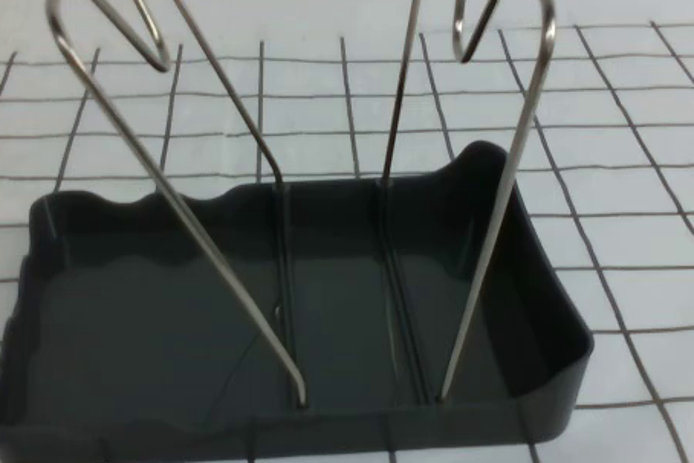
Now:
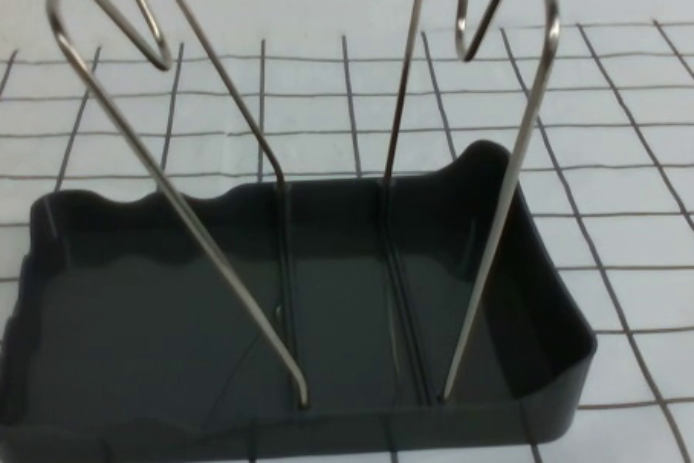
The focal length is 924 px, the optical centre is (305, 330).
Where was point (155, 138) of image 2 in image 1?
[154, 139]
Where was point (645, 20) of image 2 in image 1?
[643, 21]
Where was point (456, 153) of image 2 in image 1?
[454, 154]
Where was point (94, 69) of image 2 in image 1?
[93, 70]
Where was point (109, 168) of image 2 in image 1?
[108, 169]
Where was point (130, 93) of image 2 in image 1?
[129, 94]
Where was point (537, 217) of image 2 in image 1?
[534, 217]
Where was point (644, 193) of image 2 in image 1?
[641, 193]
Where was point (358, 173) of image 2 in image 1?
[356, 174]
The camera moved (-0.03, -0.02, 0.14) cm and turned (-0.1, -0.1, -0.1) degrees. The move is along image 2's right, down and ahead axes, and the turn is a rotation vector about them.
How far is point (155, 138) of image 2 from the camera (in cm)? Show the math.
In image 1: (154, 139)
Lens distortion: small
Without the rotation = (154, 139) rotated by (0.1, 0.1, 0.1) degrees = (156, 137)
Parallax in x = 156 − 155 = 1 px, too small to triangulate
Depth by eye ≈ 46.8 cm
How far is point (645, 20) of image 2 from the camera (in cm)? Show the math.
In image 1: (643, 21)
Lens distortion: small
Without the rotation = (643, 21) rotated by (0.1, 0.1, 0.1) degrees = (646, 20)
Parallax in x = 646 − 645 = 1 px, too small to triangulate
Depth by eye ≈ 56.4 cm
